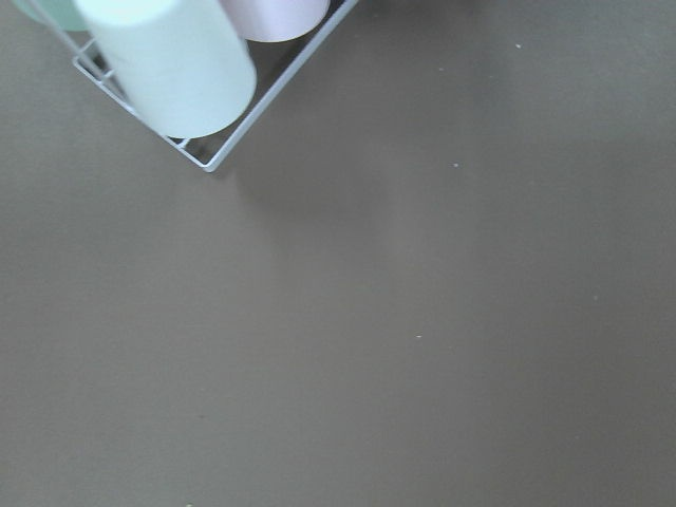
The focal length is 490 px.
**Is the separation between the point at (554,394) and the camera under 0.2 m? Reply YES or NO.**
NO

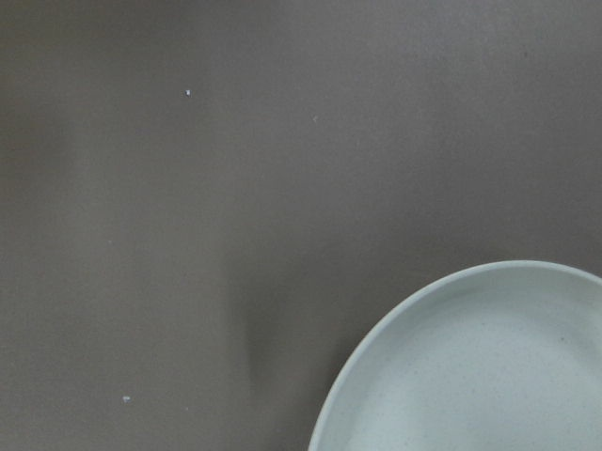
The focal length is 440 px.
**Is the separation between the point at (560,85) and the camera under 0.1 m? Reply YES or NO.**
NO

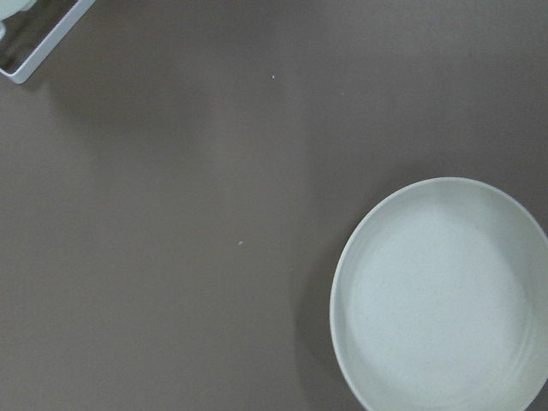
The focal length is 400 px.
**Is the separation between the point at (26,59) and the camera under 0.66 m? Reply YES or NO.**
YES

